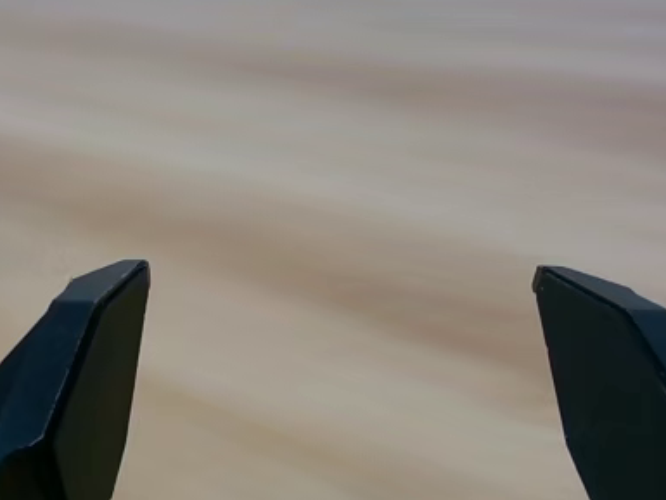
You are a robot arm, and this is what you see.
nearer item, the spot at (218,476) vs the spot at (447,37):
The spot at (218,476).
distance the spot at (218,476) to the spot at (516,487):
10.1 cm.
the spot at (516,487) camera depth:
22.2 cm.
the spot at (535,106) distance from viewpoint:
39.3 cm.
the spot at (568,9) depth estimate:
47.6 cm.
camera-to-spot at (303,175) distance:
38.1 cm.
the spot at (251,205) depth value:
36.7 cm.
